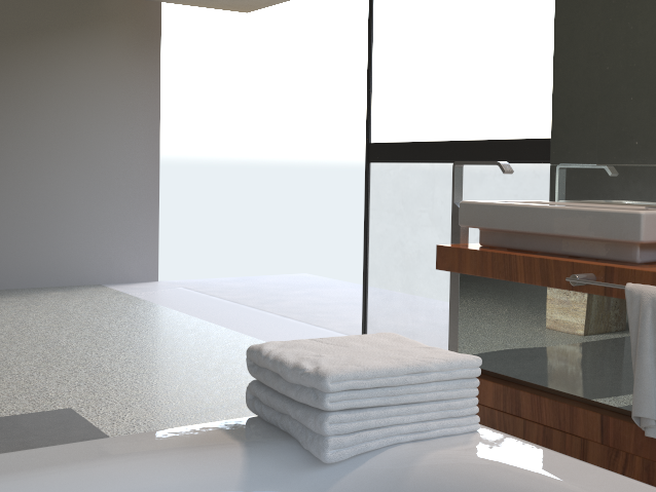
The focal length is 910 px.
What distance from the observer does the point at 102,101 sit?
730 cm

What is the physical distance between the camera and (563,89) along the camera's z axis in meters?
3.13

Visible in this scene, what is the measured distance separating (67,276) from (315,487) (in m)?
6.19

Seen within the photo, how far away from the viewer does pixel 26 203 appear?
706cm

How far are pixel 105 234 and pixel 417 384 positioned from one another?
245 inches

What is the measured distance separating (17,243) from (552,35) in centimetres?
424

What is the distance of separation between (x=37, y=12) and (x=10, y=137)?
0.98m

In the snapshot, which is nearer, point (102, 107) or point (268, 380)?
point (268, 380)

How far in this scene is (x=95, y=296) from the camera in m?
6.74

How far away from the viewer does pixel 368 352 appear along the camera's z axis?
1.59 meters

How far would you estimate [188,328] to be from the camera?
546cm

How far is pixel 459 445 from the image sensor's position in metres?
1.48

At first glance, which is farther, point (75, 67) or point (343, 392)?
point (75, 67)

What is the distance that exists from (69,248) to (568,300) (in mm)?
5409

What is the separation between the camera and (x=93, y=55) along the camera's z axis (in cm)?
723

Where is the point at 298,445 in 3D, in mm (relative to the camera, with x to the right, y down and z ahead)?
(-47, 321, 1487)

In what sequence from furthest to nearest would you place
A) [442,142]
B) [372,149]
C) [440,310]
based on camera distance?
[440,310], [372,149], [442,142]

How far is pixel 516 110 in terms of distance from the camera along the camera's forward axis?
230 inches

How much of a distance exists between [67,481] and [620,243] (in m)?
1.70

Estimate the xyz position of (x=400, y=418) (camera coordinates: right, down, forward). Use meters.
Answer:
(0.12, 0.28, 1.48)

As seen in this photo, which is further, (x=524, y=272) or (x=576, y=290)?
(x=524, y=272)

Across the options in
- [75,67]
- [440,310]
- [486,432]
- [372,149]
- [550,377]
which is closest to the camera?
[486,432]

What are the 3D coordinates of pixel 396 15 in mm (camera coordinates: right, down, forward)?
(518, -1745, 6827)
